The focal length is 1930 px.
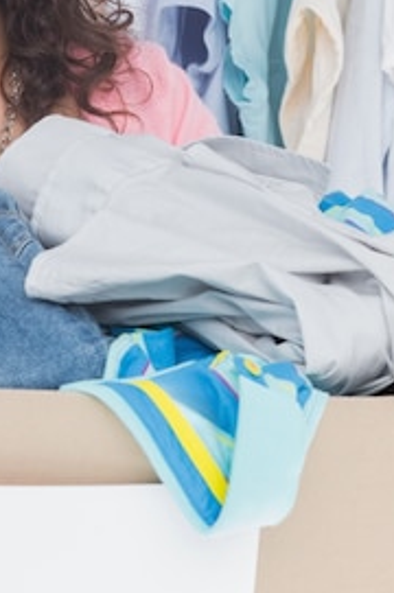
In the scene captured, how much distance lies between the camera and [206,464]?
2.90ft

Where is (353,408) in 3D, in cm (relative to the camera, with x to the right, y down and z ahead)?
(7, 5, 90)

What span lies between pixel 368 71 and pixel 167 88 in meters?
0.49

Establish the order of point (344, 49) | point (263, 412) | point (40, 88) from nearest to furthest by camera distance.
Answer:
point (263, 412) < point (40, 88) < point (344, 49)

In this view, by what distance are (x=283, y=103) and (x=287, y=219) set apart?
1.08 meters

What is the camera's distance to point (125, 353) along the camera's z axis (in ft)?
3.16

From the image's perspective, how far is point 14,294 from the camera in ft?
3.21

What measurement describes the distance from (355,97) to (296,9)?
11 centimetres

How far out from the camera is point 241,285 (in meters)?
0.96

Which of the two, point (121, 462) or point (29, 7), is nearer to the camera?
point (121, 462)

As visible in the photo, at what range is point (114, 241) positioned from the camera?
98 centimetres

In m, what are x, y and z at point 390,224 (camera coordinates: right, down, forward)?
(0.11, -0.04, 1.07)

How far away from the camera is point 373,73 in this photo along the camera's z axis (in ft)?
6.73

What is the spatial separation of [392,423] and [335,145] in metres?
1.18

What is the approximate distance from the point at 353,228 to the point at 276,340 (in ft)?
0.26

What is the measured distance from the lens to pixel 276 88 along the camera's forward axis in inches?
84.3

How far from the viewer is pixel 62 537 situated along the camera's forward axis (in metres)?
0.91

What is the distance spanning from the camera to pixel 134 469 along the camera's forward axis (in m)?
0.90

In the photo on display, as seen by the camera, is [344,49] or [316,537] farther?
[344,49]

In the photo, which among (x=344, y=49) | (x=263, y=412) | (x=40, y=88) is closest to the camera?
(x=263, y=412)

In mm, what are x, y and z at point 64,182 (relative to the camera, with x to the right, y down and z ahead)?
(-73, -63, 1058)

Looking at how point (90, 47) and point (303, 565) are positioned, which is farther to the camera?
point (90, 47)

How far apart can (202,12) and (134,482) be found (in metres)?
1.27
